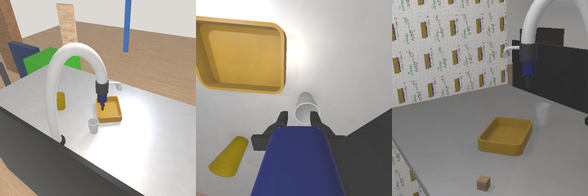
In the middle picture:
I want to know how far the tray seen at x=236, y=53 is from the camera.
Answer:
270mm
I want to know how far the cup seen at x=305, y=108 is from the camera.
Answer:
307mm
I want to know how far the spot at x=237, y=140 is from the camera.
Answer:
397mm
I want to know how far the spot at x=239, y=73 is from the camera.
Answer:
295mm
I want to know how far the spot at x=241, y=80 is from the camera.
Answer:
303mm
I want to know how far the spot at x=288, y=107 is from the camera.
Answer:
341mm
